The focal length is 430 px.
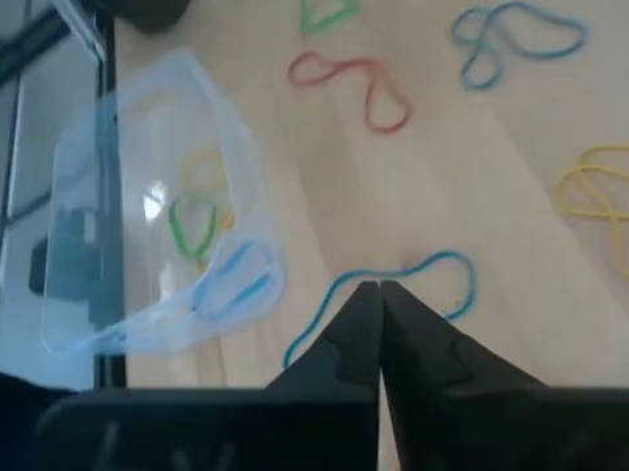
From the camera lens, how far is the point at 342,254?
28.3cm

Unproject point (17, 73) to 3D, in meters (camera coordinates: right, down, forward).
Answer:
(-0.442, -0.241, 0.660)

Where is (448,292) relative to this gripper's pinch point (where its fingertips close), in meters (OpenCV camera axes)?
(0.060, 0.014, 0.132)

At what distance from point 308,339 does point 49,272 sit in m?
0.209

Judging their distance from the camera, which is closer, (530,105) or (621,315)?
(621,315)

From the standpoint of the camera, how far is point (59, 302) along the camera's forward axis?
32.4cm

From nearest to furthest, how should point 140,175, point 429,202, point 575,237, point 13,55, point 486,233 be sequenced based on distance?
point 575,237
point 486,233
point 429,202
point 140,175
point 13,55

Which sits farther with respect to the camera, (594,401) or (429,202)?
(429,202)

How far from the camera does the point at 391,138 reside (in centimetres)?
29.9

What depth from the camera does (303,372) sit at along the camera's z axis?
6.2cm

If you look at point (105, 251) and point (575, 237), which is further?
point (105, 251)

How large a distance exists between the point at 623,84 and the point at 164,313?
11.57 inches

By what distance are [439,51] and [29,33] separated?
64.2 centimetres

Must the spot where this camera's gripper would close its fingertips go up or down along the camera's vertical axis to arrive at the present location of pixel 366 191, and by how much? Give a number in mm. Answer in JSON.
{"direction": "up", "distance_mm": 49}

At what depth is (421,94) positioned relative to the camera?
0.985ft

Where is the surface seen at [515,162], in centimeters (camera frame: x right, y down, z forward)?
(12.1, -4.4, 25.0)

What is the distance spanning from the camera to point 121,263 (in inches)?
15.19

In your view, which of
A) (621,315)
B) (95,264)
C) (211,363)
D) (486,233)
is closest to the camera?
(621,315)

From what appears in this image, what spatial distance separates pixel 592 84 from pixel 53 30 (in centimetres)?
68.8

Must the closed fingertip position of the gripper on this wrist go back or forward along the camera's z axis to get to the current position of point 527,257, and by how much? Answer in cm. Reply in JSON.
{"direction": "forward", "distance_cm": 11.9}

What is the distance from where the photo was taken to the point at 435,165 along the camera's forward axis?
0.901 feet

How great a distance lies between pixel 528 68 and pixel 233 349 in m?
0.272

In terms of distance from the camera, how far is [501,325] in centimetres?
22.1

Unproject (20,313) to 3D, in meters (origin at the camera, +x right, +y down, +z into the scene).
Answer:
(-1.219, 0.324, 1.836)

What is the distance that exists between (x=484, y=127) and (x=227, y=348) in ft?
0.746

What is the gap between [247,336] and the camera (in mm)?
296

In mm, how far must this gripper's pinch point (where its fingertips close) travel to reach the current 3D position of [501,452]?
64
